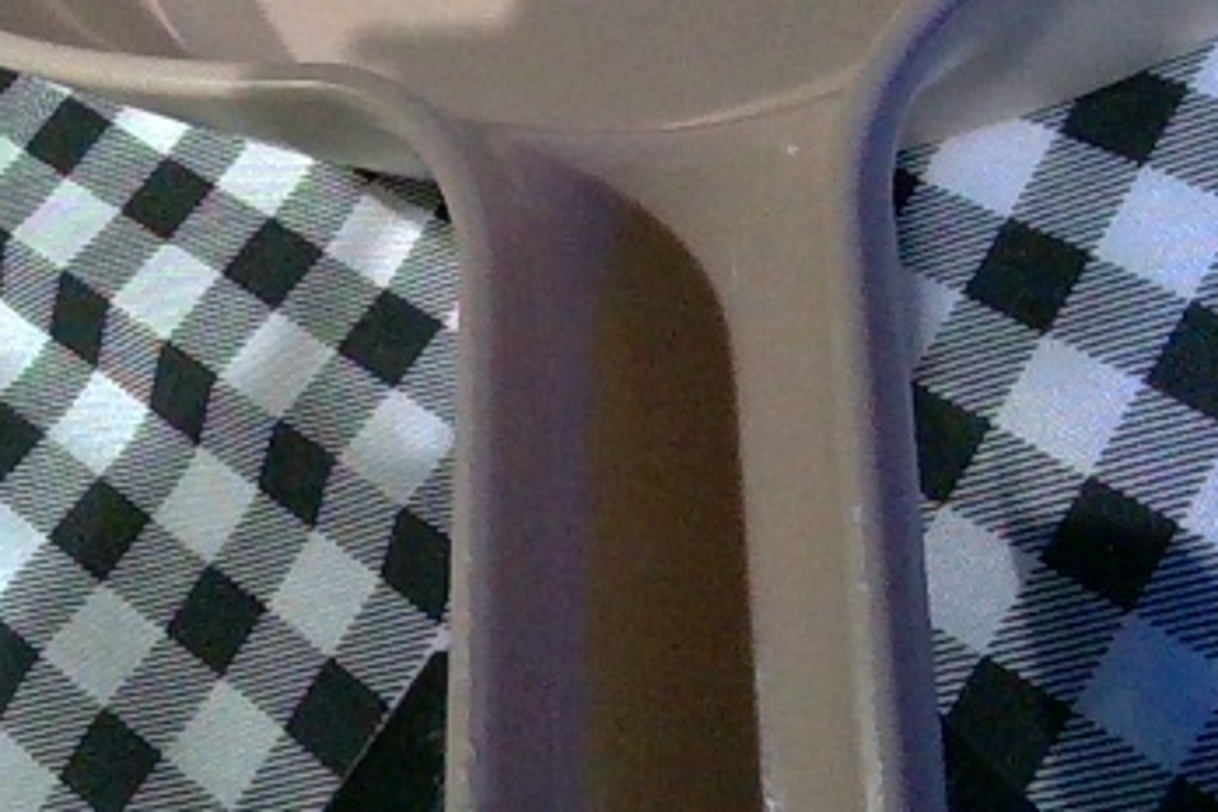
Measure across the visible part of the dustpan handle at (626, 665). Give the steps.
Real size ≈ 2.7 cm
Endpoints: (456, 665), (925, 665)
Apparent size = 925 - 456 = 469 px
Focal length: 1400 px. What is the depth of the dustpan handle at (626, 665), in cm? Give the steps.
Distance = focal length × real size / apparent size = 1400 × 2.7 / 469 = 8.1 cm
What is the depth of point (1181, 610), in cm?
13.5
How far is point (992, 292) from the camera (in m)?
0.149
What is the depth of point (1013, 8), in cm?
9.8
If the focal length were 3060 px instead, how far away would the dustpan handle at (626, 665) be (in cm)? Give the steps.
Distance = focal length × real size / apparent size = 3060 × 2.7 / 469 = 17.6 cm
